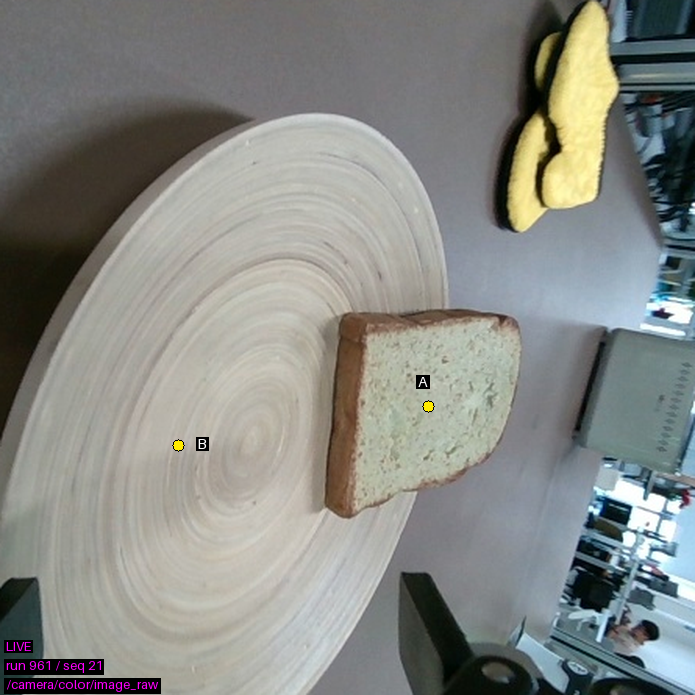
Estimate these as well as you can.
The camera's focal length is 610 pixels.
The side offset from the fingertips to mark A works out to 4.3 inches right.
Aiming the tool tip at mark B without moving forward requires 0.9 inches left and 0.7 inches up.
